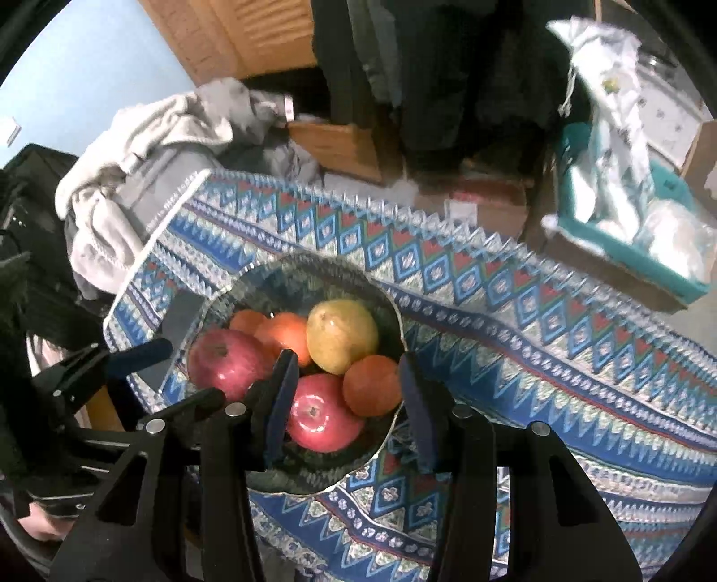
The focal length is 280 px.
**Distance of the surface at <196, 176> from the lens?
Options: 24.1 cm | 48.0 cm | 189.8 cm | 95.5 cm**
48.0 cm

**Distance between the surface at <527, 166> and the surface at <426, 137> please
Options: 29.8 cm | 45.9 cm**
29.8 cm

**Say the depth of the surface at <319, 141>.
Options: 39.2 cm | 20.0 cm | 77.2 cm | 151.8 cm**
77.2 cm

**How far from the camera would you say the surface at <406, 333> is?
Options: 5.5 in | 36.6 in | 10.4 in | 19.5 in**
10.4 in

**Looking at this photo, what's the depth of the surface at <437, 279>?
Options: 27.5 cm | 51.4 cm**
27.5 cm

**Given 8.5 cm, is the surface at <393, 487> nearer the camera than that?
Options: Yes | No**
No

